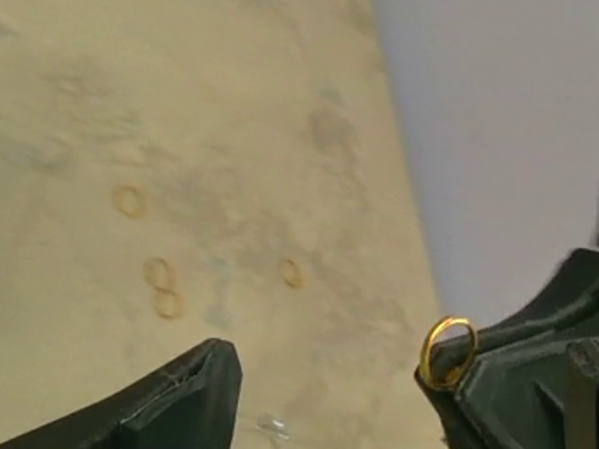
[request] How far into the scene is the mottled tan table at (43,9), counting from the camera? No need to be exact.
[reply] 51 centimetres, roughly.
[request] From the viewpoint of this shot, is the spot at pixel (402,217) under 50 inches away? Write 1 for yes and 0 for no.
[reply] 1
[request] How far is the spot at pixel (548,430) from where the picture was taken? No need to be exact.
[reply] The depth is 23 centimetres.
